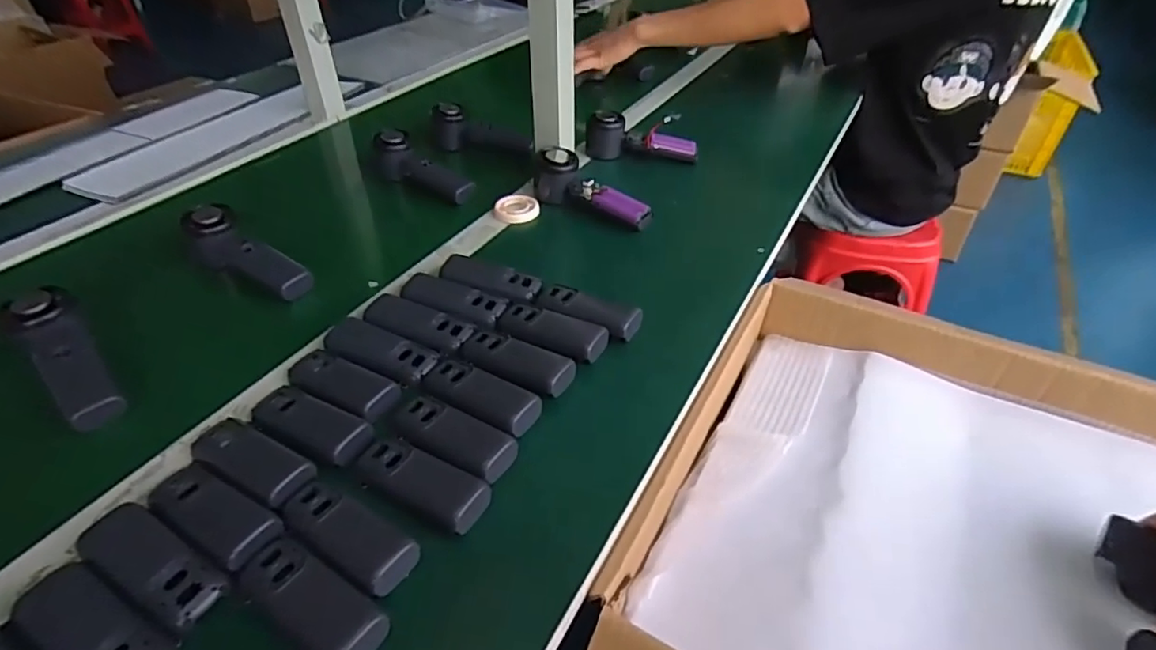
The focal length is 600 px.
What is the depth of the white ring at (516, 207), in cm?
75.8
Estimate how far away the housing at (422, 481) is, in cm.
44.1
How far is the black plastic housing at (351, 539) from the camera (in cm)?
40.5
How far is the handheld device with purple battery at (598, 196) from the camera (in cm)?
74.6
